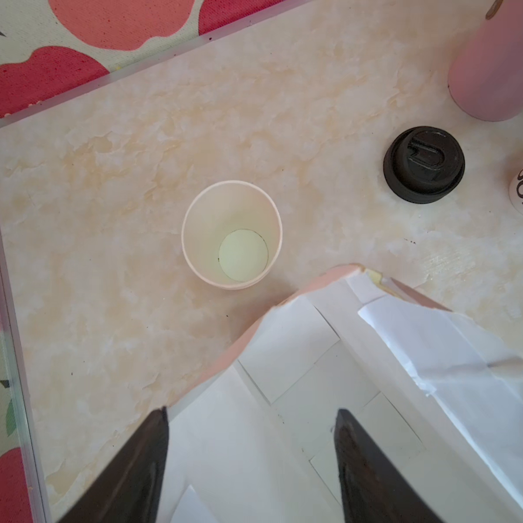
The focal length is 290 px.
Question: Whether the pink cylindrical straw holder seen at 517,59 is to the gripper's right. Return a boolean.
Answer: True

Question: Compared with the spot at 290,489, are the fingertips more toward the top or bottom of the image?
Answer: Top

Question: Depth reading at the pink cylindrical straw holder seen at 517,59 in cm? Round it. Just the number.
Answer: 30

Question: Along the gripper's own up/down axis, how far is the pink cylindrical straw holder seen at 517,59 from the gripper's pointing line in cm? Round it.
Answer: up: 12

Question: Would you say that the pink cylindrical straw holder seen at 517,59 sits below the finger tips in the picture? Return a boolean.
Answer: False

